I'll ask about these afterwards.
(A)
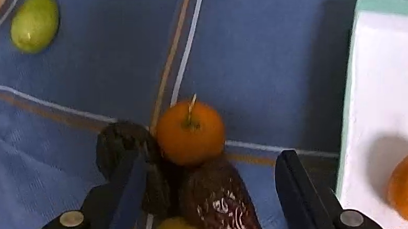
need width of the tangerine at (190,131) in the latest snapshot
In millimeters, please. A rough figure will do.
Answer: Approx. 35 mm.
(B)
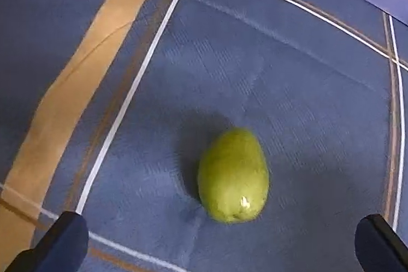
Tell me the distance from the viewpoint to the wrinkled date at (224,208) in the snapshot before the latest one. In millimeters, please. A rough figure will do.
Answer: Approx. 138 mm.
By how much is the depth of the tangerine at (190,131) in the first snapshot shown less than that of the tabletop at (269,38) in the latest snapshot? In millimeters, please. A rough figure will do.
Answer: 89 mm.
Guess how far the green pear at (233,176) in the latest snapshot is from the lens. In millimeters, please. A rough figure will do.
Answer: Approx. 158 mm.
